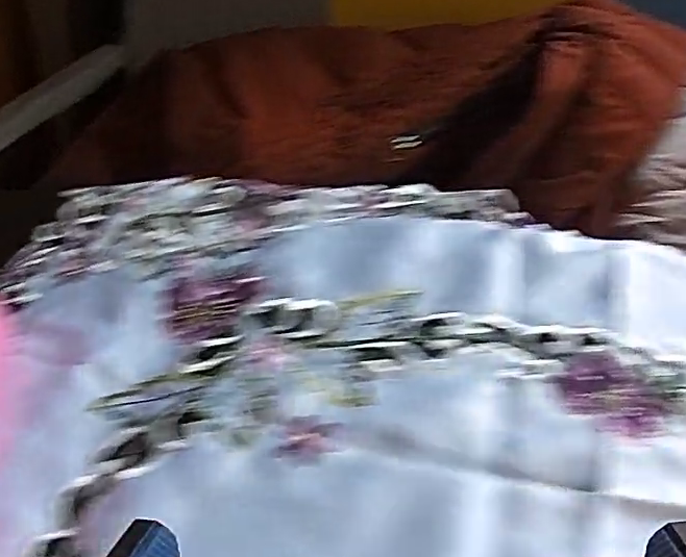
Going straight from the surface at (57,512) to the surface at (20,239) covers 28.0 cm.
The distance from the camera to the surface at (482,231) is 42.6 cm.
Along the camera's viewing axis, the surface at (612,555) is 22.8 cm out.
